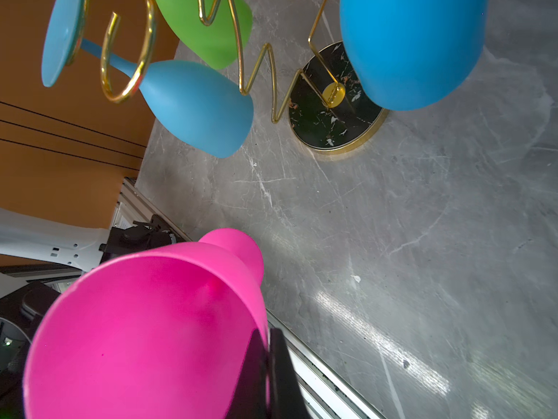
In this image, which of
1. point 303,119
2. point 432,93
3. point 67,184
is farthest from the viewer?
point 67,184

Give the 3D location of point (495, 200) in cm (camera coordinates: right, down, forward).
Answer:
(23.0, -1.0, 27.1)

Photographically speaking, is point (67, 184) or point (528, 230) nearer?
point (528, 230)

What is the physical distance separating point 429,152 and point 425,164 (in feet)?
0.05

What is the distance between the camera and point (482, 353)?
268 millimetres

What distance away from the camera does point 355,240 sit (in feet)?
1.13

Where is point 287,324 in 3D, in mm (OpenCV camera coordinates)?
(12, 168, 389)

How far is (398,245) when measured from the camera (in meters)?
0.32

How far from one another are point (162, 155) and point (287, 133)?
1.242 feet

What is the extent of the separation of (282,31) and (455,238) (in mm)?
419

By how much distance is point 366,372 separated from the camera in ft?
1.06

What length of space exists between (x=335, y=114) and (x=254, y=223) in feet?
0.71

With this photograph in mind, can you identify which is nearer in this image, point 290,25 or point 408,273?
point 408,273

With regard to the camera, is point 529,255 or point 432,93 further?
point 529,255

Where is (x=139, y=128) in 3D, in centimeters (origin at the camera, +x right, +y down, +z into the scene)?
(-41.3, -22.4, 69.4)

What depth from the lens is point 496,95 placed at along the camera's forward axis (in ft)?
0.91

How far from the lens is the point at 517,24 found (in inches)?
10.69

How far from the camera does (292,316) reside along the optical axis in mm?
387

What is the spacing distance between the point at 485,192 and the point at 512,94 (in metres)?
0.10

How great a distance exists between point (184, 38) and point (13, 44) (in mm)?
478

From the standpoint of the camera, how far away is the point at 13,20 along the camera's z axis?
0.44 m

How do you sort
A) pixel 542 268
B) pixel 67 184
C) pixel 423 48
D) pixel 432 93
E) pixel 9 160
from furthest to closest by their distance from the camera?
pixel 67 184
pixel 9 160
pixel 542 268
pixel 432 93
pixel 423 48

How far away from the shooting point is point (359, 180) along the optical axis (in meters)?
0.35
